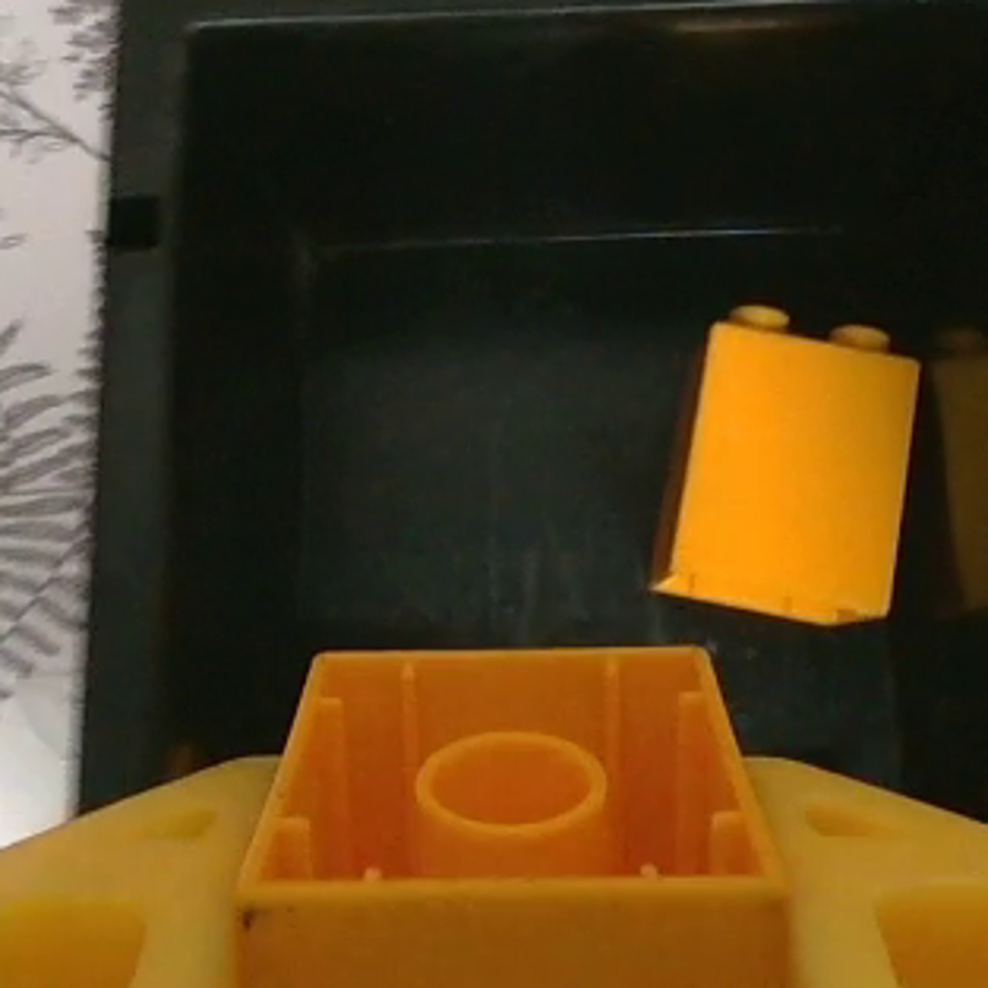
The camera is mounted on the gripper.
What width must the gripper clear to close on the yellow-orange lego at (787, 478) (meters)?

0.032 meters

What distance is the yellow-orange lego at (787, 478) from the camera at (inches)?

7.0 inches

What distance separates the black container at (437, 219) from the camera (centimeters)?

21.3 centimeters

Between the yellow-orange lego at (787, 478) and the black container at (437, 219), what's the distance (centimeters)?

7.5 centimeters

